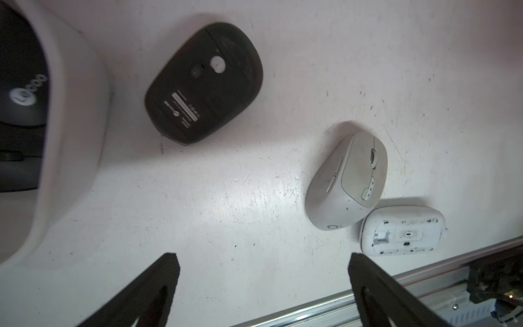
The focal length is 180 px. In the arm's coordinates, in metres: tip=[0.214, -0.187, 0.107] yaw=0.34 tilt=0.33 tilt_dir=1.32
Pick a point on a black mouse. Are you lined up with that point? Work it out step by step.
Black mouse: at (206, 85)
Where the gripper would land: (244, 193)
Offset right in the picture: about -0.030 m
Offset up in the picture: about 0.093 m
Picture right, in the arm's axes = (cos(yaw), sin(yaw)) = (cos(0.34), sin(0.34)) = (0.943, 0.333)
Picture up, in the arm's axes = (-sin(yaw), cos(yaw)) = (-0.333, 0.943)
Move = offset right * picture right + offset up * picture up = -0.030 * (0.943, 0.333) + 0.093 * (-0.333, 0.943) = (-0.059, 0.078) m
New position = tip + move = (0.214, -0.187) + (-0.059, 0.078) = (0.155, -0.109) m
Distance to move = sqrt((-0.059)^2 + 0.078^2) = 0.098 m
Lined up (within 0.02 m)? 0.098 >= 0.02, so no
